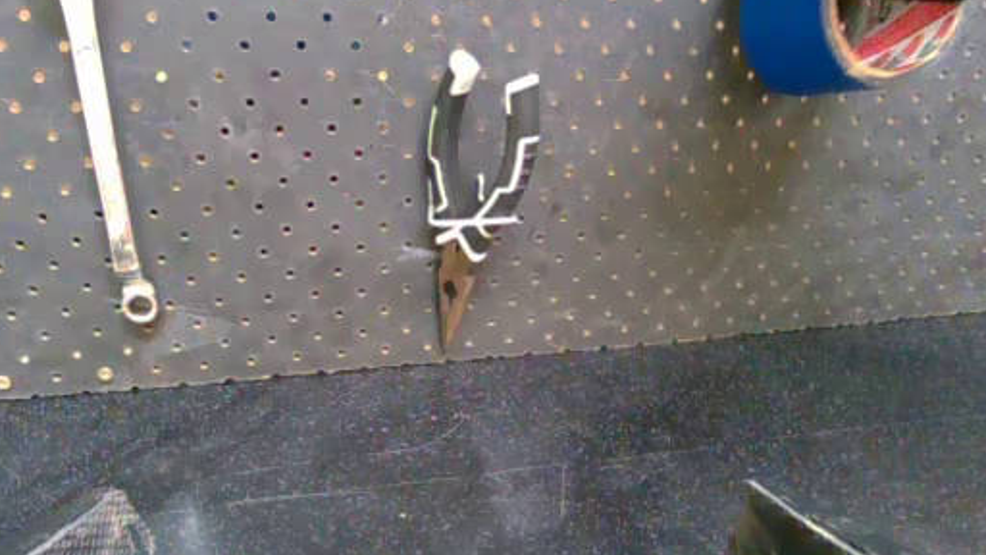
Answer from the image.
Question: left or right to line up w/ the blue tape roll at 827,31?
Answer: right

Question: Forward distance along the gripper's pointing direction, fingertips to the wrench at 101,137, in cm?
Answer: approximately 20.6 centimeters

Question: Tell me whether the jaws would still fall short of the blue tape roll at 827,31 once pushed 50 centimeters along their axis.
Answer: no

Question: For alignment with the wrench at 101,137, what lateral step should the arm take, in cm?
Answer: left by 15.9 centimeters

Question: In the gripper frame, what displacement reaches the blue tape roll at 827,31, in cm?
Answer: right by 17.5 centimeters, up by 5.4 centimeters and forward by 25.5 centimeters

